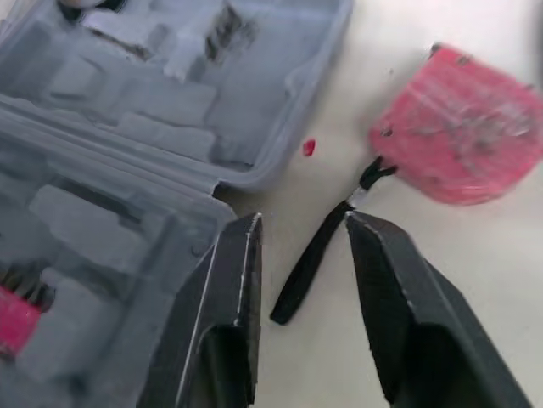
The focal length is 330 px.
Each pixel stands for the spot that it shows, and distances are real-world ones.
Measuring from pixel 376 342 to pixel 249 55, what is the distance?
6.09 inches

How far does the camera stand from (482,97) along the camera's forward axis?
0.14 m

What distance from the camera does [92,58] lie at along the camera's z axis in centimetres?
19.7

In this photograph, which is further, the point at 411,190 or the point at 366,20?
the point at 366,20

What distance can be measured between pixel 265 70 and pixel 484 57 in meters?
0.10

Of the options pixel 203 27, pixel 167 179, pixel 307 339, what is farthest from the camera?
pixel 203 27

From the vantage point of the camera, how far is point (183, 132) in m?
0.16

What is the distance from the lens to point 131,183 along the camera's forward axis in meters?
0.15

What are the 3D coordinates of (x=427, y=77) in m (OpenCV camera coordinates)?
(0.067, -0.054, 0.141)

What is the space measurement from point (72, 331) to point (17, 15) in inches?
8.12

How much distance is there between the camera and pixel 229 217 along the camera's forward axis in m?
0.13

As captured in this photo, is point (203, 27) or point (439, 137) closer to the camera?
point (439, 137)

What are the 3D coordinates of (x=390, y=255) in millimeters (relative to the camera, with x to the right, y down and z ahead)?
(24, 10, 67)

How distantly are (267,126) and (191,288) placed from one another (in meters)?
0.11

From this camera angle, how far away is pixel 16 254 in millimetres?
160

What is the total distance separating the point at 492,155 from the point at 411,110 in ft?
0.12

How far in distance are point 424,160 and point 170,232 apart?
10.9 centimetres

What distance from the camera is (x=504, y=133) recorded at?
13.0 centimetres

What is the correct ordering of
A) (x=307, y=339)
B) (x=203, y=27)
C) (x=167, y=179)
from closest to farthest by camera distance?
1. (x=307, y=339)
2. (x=167, y=179)
3. (x=203, y=27)

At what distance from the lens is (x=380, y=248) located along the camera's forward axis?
0.07 meters

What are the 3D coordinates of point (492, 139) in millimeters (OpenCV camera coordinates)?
(88, -26, 130)

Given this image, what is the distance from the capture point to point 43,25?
0.21 metres
